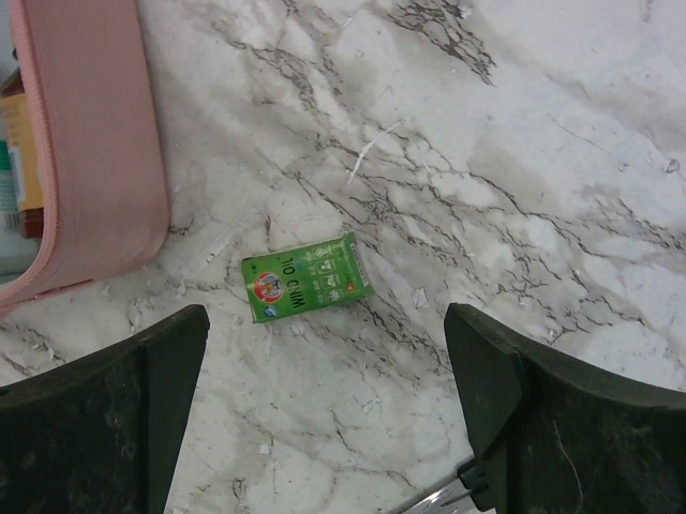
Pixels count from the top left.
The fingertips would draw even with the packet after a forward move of 4.2 centimeters.
